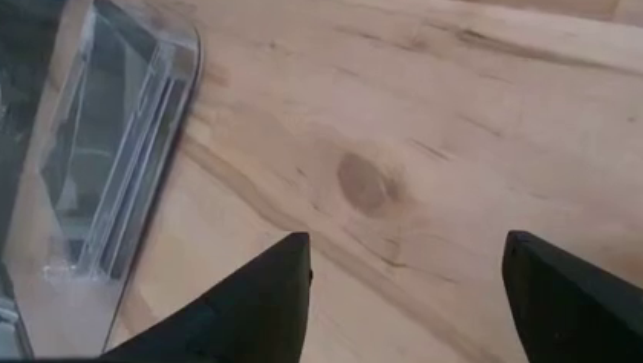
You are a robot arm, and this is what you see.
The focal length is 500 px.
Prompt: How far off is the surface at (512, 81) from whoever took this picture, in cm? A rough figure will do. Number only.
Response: 13

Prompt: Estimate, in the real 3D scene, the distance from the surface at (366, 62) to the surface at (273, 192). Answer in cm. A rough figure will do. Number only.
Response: 7

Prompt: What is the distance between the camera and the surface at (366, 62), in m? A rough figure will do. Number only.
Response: 0.17

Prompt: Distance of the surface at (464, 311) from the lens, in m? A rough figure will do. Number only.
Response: 0.13

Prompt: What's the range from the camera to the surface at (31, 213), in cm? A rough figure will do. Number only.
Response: 47

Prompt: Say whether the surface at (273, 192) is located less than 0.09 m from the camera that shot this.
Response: No.

